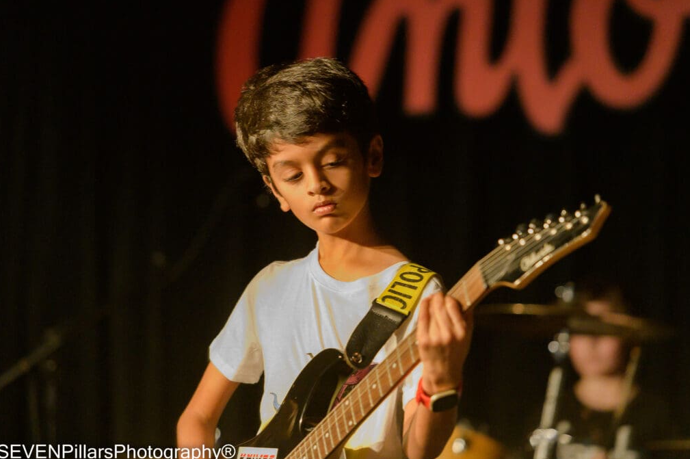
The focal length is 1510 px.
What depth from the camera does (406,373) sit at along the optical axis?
104 inches

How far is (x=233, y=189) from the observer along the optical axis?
5399 mm

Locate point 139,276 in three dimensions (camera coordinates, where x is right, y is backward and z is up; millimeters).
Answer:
(-753, -5563, -171)

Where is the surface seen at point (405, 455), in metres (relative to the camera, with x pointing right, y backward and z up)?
(0.11, -2.89, -0.43)

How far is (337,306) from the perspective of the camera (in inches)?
123

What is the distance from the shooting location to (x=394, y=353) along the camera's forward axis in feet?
8.80

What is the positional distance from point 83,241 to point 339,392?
2.87 metres

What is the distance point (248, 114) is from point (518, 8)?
1760 millimetres

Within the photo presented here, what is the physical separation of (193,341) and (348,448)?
2557 mm

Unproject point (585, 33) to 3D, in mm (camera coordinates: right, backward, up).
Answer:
(716, -4503, 584)

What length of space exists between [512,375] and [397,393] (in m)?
1.70

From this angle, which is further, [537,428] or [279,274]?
[537,428]

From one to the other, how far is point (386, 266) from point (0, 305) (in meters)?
2.89

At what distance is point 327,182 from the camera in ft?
9.71

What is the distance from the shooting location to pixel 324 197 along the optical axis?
9.73 ft

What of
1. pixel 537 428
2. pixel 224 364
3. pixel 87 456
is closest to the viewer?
pixel 224 364

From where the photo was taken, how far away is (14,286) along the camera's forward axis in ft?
18.5

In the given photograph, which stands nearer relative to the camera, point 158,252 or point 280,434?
point 280,434

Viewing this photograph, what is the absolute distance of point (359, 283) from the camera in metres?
3.07

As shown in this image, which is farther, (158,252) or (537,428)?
(158,252)

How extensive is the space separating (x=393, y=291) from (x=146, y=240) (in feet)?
9.06

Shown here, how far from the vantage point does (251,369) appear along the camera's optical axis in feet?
11.2

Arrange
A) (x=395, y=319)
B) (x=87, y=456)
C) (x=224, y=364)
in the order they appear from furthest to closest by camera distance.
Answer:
(x=87, y=456) → (x=224, y=364) → (x=395, y=319)
